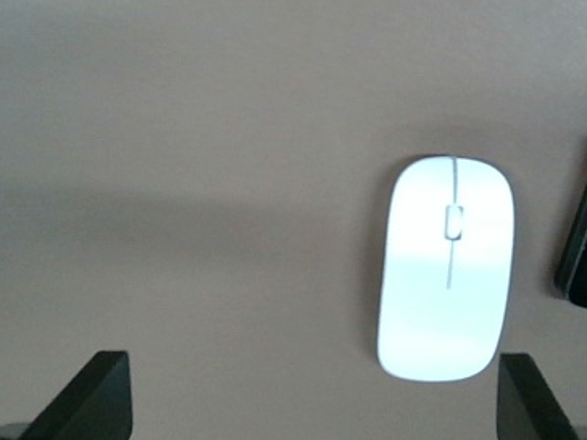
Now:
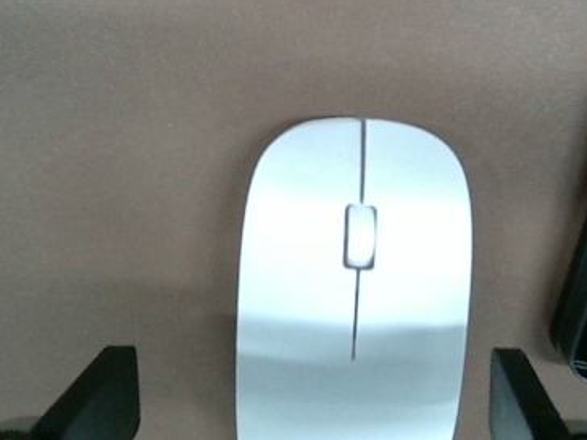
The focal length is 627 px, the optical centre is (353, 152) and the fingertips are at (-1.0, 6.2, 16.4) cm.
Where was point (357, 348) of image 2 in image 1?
[451, 283]
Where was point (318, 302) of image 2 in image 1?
[430, 256]
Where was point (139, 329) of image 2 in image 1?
[320, 265]
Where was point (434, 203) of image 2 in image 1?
[494, 205]
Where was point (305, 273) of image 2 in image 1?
[423, 240]
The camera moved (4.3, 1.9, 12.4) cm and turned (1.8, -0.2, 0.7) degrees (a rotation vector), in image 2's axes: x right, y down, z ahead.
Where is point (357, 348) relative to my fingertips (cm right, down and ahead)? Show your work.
Same point in image 1: (451, 283)
Lens distortion: small
With the camera's turn undone = (451, 283) rotated by (-1.8, 0.2, -0.7) degrees = (456, 303)
Parallax in x = 456 - 357 = 99 px
Pixels from centre = 456 - 353 = 103 px
Depth = (focal length * move right - pixels from centre * move ahead) / parallax = (627 * 4.3 - 103 * 12.4) / 99 = (2696.1 - 1277.2) / 99 = 1418.9 / 99 = 14.3 cm
Right of the camera = (x - centre x) * depth / focal length = (357 - 353) * 14.3 / 627 = 0.1 cm
Down from the camera = (y - centre y) * depth / focal length = (348 - 152) * 14.3 / 627 = 4.5 cm
Offset = (right, down, depth) - fingertips = (0.1, 4.5, 14.3) - (-1.0, 6.2, 16.4) = (1.1, -1.7, -2.1) cm
Is that point where the fingertips would close? no
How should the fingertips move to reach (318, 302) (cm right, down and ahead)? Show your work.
Same point in image 1: (430, 256)
Lens distortion: small
With the camera's turn undone = (430, 256) rotated by (-1.8, 0.2, -0.7) degrees = (434, 275)
Parallax in x = 434 - 318 = 116 px
Pixels from centre = 434 - 353 = 81 px
Depth = (focal length * move right - pixels from centre * move ahead) / parallax = (627 * 4.3 - 81 * 12.4) / 116 = (2696.1 - 1004.4) / 116 = 1691.7 / 116 = 14.6 cm
Right of the camera = (x - centre x) * depth / focal length = (318 - 353) * 14.6 / 627 = -0.8 cm
Down from the camera = (y - centre y) * depth / focal length = (302 - 152) * 14.6 / 627 = 3.5 cm
Offset = (right, down, depth) - fingertips = (-0.8, 3.5, 14.6) - (-1.0, 6.2, 16.4) = (0.2, -2.7, -1.8) cm
Is that point where the fingertips would close? no
